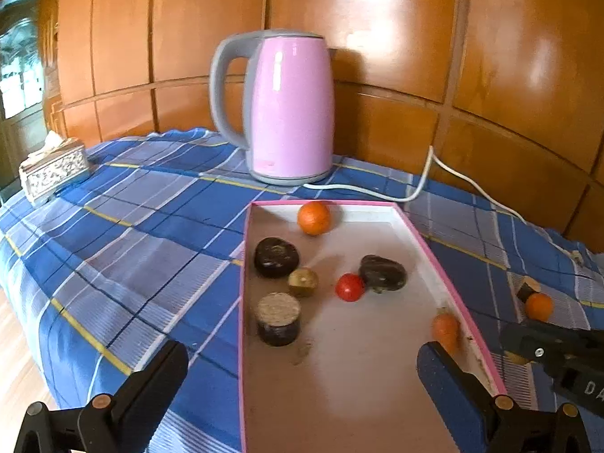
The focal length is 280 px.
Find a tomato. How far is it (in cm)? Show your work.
Location: (349, 289)
Opposite edges: (341, 299), (358, 276)
Size in the image = √((358 − 341)² + (299 − 276)²) = 29 px
True size ≈ 2.5 cm
Distance = focal length × true size / size in the image = 280 × 2.5 / 29 = 24.1 cm
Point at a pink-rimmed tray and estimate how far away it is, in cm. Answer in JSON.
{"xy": [337, 412], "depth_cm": 17.2}
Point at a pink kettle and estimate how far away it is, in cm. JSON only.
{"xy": [287, 105], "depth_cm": 34.5}
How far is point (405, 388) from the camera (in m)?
0.186
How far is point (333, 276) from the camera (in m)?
0.275
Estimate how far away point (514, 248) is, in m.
0.359
